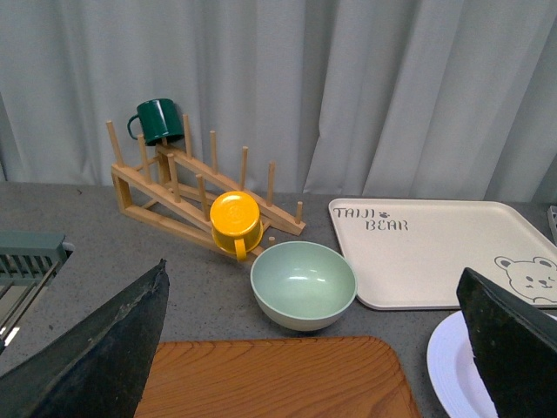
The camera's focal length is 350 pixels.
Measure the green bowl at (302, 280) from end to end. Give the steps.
Physical span ≈ 13.3 cm
Endpoints: (251, 286), (356, 286)
Span in pixels = 356 − 251 = 105 px
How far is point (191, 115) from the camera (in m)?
0.65
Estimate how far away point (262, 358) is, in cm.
39.5
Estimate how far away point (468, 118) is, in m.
0.65
